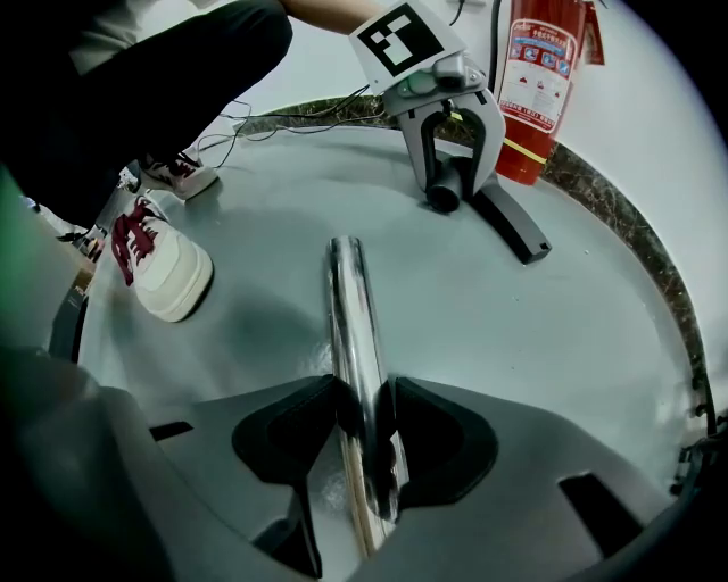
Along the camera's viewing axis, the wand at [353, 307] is 10.8 cm out.
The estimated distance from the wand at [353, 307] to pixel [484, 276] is 13.1 cm.
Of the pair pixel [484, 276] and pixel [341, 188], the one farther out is pixel [341, 188].
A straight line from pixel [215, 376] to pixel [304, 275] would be 12.8 cm long.
